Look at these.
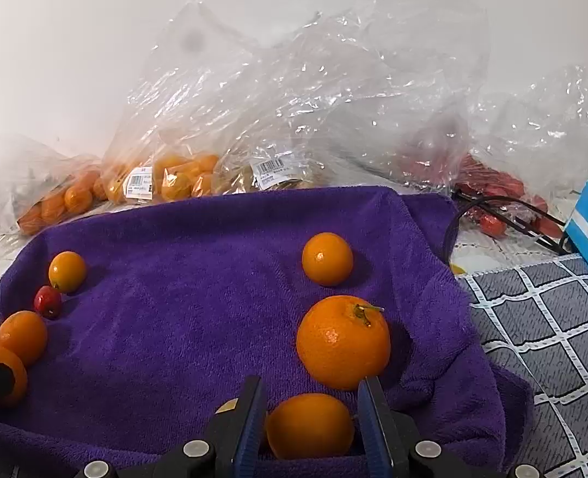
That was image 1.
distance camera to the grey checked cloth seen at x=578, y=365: 13.1 cm
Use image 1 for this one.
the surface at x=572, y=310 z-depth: 16.1 cm
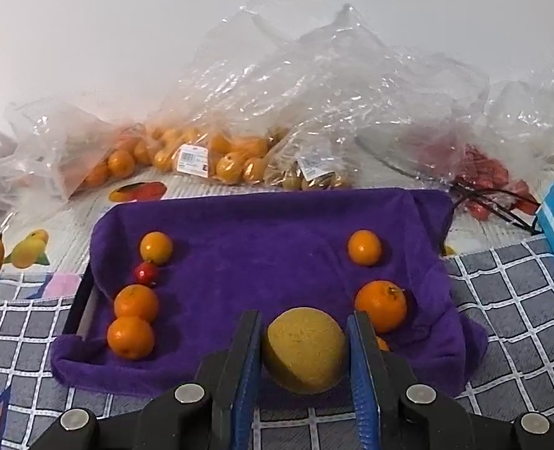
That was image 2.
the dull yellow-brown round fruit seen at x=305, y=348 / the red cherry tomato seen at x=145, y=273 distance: 28.5 cm
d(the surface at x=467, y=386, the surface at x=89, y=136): 50.0 cm
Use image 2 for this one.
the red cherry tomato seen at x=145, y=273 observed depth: 35.5 cm
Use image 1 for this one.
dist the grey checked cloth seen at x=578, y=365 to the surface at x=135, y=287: 30.2 cm
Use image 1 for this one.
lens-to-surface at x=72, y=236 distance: 26.5 cm
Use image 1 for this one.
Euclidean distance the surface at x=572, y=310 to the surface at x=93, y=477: 25.5 cm
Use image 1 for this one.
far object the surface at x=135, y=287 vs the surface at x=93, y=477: the surface at x=135, y=287
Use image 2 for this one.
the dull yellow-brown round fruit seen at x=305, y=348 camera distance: 10.5 cm
